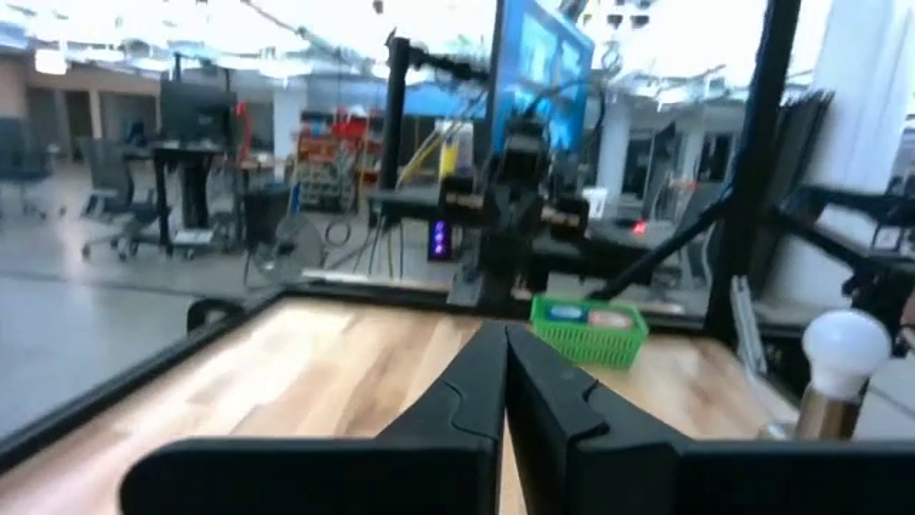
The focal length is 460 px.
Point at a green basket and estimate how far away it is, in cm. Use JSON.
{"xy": [595, 331], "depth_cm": 56.4}
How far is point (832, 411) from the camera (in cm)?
39.6
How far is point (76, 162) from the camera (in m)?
3.91
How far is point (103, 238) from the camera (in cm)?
366.7
